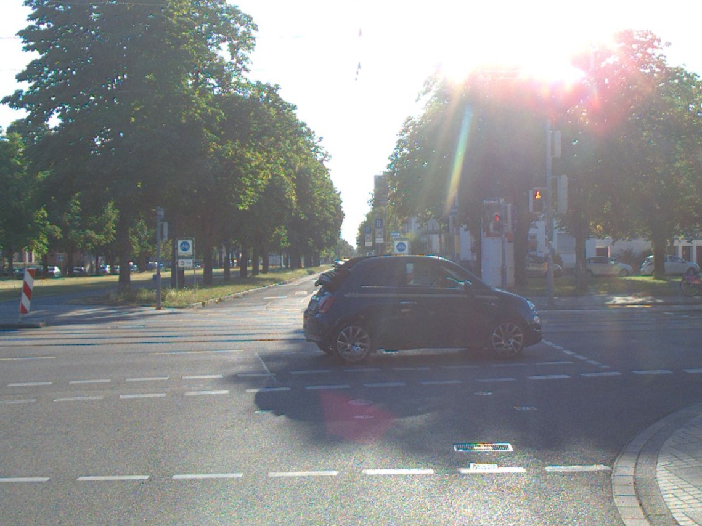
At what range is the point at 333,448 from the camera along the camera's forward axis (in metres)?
8.28

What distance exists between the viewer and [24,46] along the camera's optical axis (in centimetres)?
3999

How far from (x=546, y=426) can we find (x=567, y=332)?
907 cm

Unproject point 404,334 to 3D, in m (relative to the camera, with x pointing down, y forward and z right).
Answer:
(0.97, 14.17, 0.76)

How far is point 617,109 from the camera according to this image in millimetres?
32060

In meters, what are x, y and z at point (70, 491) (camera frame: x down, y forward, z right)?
(1.47, 6.80, -1.89)

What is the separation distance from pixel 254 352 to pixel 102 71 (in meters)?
24.6

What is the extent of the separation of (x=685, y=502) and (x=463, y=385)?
5623 millimetres

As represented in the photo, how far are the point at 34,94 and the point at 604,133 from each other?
820 inches

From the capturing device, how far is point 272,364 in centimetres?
1426

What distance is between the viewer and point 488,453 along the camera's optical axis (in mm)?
7897

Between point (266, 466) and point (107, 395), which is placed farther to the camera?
point (107, 395)

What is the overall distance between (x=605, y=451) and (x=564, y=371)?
4.88 metres

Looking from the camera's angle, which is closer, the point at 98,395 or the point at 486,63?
the point at 98,395

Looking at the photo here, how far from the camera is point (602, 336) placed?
17.2 m

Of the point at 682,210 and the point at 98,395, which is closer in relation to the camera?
the point at 98,395

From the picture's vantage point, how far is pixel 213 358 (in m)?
15.1

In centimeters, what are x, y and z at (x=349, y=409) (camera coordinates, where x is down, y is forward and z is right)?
(143, 1019, -2)

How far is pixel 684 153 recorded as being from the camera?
3242cm

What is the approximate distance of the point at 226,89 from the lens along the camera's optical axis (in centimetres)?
4984

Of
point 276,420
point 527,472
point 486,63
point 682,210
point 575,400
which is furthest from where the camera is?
point 682,210

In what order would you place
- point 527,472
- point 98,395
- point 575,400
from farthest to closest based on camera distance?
1. point 98,395
2. point 575,400
3. point 527,472

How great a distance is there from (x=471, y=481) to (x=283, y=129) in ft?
143
